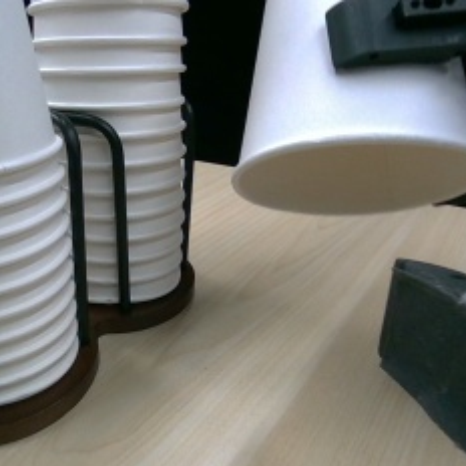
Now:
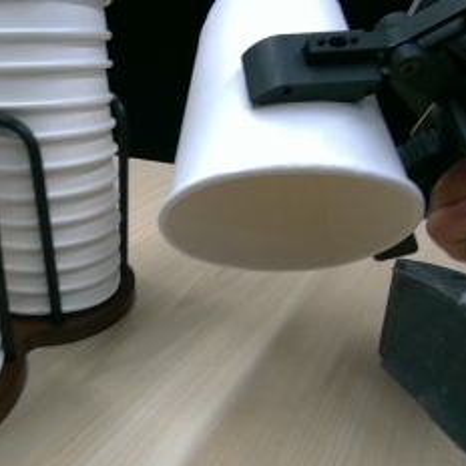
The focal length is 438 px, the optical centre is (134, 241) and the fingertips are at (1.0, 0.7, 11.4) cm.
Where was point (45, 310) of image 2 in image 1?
[113, 299]
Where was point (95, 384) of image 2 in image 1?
[164, 370]
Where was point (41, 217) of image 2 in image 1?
[118, 212]
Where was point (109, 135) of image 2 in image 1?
[179, 137]
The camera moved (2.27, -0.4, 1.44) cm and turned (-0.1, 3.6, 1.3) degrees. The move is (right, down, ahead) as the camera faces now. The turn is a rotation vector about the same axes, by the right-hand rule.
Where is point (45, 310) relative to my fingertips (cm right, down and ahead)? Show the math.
In image 1: (113, 299)
Lens distortion: small
Without the rotation = (113, 299) rotated by (0.1, -3.6, -1.3) degrees = (87, 299)
Disparity in x = 87 - 45 = 42 px
Pixels from centre = 87 - 134 = -47 px
Depth = (focal length · move right - pixels from centre · move ahead) / disparity = (438 · 2.27 - (-47) · 1.44) / 42 = (994.26 - (-67.68)) / 42 = 1061.94 / 42 = 25.3 cm
Right of the camera = (x - centre x) · depth / focal length = (45 - 134) · 25.3 / 438 = -5.1 cm
Down from the camera = (y - centre y) · depth / focal length = (310 - 241) · 25.3 / 438 = 4.0 cm
From the fingertips = (right, down, depth) - fingertips = (-5.1, 4.0, 25.3) - (1.0, 0.7, 11.4) = (-6.1, 3.3, 13.9) cm
Between the fingers? no
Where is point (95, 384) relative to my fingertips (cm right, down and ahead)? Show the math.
In image 1: (164, 370)
Lens distortion: small
Without the rotation = (164, 370) rotated by (0.1, -3.6, -1.3) degrees = (139, 368)
Disparity in x = 139 - 95 = 44 px
Pixels from centre = 139 - 134 = 5 px
Depth = (focal length · move right - pixels from centre · move ahead) / disparity = (438 · 2.27 - 5 · 1.44) / 44 = (994.26 - 7.2) / 44 = 987.06 / 44 = 22.4 cm
Right of the camera = (x - centre x) · depth / focal length = (95 - 134) · 22.4 / 438 = -2.0 cm
Down from the camera = (y - centre y) · depth / focal length = (384 - 241) · 22.4 / 438 = 7.3 cm
From the fingertips = (right, down, depth) - fingertips = (-2.0, 7.3, 22.4) - (1.0, 0.7, 11.4) = (-3.0, 6.6, 11.0) cm
Between the fingers? no
